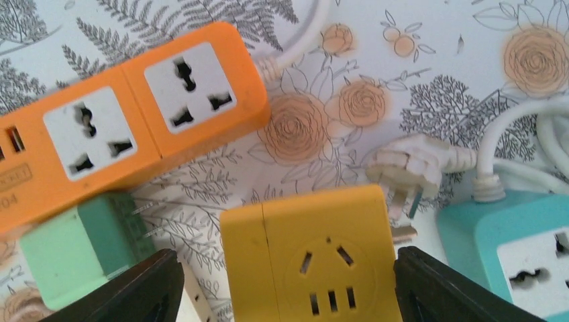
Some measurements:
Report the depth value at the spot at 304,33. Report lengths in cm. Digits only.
16.6

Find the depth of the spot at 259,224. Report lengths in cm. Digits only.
9.9

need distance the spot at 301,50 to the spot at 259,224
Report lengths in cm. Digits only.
10.8

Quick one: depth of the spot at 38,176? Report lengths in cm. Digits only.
12.7

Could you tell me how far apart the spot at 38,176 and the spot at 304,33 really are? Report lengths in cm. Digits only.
15.1

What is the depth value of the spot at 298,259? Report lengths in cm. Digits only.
9.8

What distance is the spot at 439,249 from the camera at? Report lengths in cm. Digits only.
15.7

